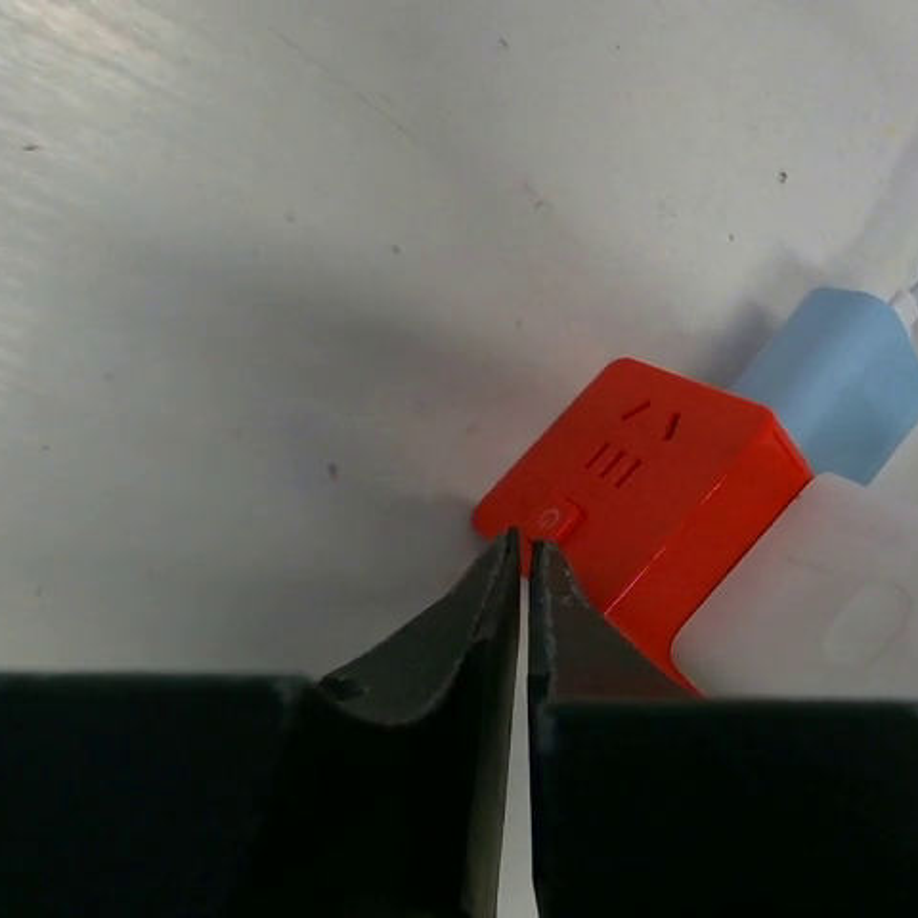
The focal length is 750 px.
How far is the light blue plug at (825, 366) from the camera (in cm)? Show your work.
Physical span ≈ 4.1 cm
Endpoints: (781, 329), (906, 433)
Span in the image = √((906 − 781)² + (433 − 329)²) = 163 px
Distance = focal length × physical span / span in the image = 750 × 4.1 / 163 = 18.9 cm
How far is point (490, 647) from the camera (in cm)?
9.1
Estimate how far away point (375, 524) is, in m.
0.18
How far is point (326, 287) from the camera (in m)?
0.15
